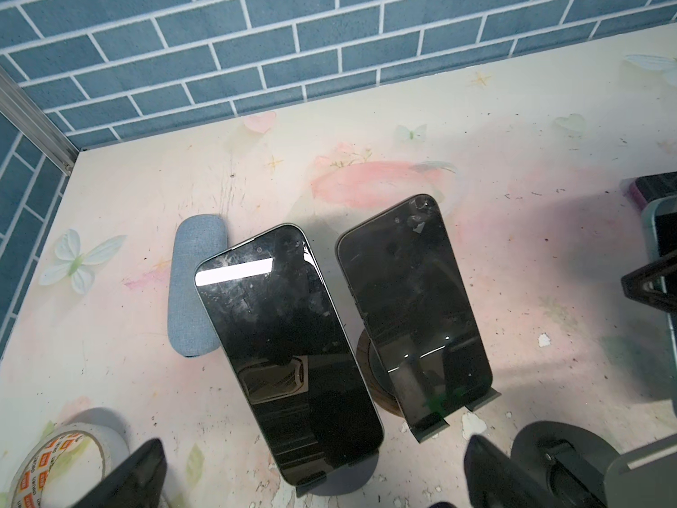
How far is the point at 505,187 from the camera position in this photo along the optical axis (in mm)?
380

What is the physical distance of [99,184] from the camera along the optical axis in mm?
444

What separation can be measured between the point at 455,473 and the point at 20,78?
28.46 inches

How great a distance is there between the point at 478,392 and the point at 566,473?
0.081 meters

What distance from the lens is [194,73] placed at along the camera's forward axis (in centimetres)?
47.2

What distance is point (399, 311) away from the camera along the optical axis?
0.200 meters

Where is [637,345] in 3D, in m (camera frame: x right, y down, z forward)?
(0.256, 0.075, 0.281)

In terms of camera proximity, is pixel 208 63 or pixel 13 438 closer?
pixel 13 438

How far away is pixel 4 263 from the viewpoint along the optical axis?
38.6 centimetres

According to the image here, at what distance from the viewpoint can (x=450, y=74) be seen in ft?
1.643

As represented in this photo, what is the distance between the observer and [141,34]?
421 millimetres

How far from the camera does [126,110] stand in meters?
0.494

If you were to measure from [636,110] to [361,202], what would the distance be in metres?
0.363

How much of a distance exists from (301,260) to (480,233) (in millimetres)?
248

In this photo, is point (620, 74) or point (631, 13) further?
point (631, 13)

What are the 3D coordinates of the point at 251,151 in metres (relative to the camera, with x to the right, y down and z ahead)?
(-0.133, -0.140, 0.451)

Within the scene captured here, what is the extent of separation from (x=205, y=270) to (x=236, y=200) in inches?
9.99

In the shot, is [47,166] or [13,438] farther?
[47,166]

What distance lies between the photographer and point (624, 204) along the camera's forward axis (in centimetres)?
35.6

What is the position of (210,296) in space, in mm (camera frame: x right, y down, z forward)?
(-75, 24, 170)

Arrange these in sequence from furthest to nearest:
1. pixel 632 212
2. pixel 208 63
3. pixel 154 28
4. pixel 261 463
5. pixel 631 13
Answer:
pixel 631 13, pixel 208 63, pixel 154 28, pixel 632 212, pixel 261 463

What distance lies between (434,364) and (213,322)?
15.0cm

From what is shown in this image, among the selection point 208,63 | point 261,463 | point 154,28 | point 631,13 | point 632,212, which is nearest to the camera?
point 261,463
